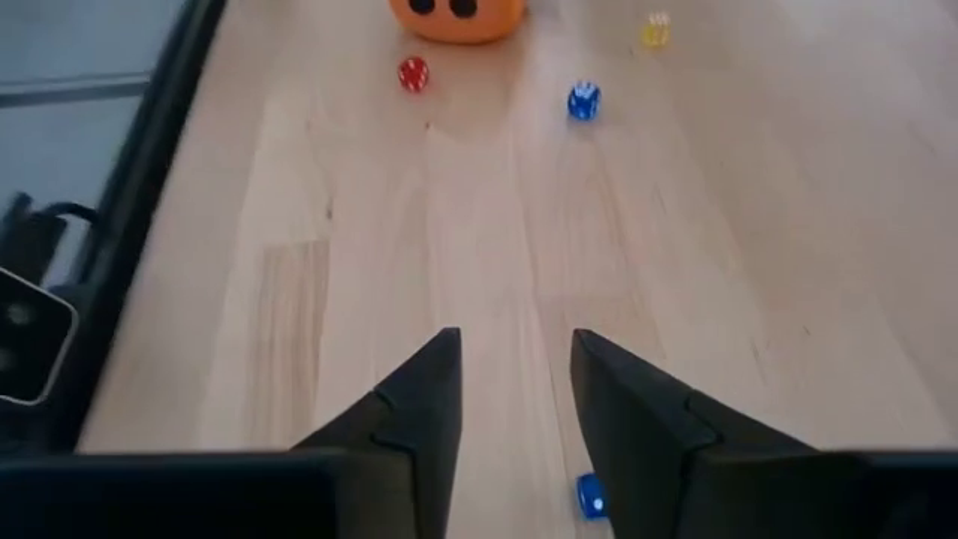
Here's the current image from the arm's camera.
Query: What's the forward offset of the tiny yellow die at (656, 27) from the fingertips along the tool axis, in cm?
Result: About 23 centimetres
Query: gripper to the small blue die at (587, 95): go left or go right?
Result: Right
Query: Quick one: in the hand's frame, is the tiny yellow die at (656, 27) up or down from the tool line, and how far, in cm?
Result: Up: 9 centimetres
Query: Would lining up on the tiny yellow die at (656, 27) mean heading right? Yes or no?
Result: Yes
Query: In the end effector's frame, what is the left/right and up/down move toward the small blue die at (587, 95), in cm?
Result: Right: 5 centimetres / up: 5 centimetres
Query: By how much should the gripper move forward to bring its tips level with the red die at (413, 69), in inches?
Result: About 8 inches
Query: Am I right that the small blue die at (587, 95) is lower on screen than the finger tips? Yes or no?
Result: No
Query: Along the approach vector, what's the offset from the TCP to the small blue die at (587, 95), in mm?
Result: About 177 millimetres
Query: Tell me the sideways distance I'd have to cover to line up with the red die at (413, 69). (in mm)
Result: Left: 47 millimetres
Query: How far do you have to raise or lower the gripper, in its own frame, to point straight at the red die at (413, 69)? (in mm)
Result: Up: 64 millimetres
